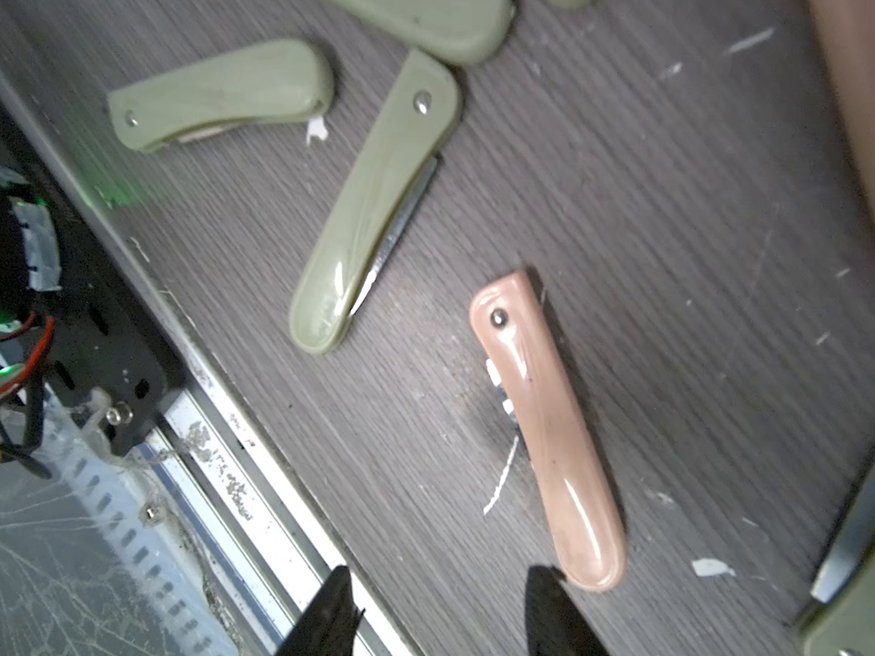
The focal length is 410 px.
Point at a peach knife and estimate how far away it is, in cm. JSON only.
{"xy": [509, 325], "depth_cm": 13.1}
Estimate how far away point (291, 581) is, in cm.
18.8
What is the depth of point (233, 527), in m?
0.20
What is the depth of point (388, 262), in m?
0.14
